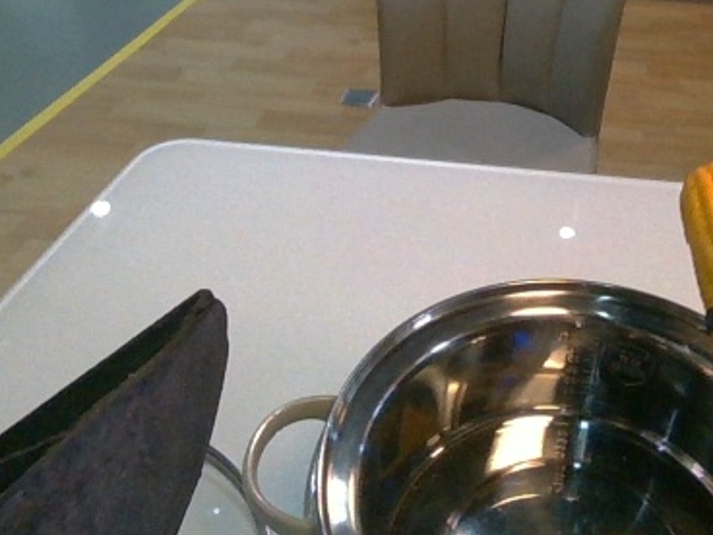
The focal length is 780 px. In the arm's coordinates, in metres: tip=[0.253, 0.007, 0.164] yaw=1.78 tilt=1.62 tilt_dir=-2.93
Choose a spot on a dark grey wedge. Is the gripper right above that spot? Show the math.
Dark grey wedge: pixel (66, 462)
Where the gripper would land: below the image
Gap right in the image ~ -0.045 m
Gap up in the image ~ -0.032 m, after correcting for the viewing angle (in raw pixels, the point is above the landing spot)
Image right, in the arm's axes = (cos(yaw), sin(yaw)) = (cos(1.78), sin(1.78)) = (-0.208, 0.978)
Image up, in the arm's axes = (-sin(yaw), cos(yaw)) = (-0.978, -0.208)
Move = gap right * image right + gap up * image up = -0.045 * (-0.208, 0.978) + (-0.032) * (-0.978, -0.208) = (0.041, -0.037) m
Goal = tip + move = (0.253, 0.007) + (0.041, -0.037) = (0.294, -0.030) m
Distance to move = sqrt(0.041**2 + (-0.037)**2) = 0.055 m
Lined up (within 0.02 m)? 0.055 >= 0.02, so no
